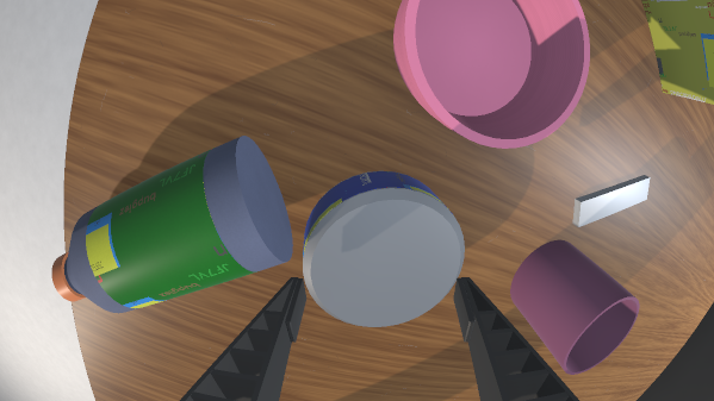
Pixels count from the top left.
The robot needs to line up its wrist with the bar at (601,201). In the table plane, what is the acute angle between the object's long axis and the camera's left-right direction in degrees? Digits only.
12

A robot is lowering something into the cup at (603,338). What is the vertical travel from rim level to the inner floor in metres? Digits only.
0.071

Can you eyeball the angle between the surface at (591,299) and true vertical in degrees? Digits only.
0

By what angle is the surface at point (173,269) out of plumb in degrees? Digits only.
80

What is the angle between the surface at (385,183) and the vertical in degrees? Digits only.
1

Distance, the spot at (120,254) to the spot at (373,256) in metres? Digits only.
0.117

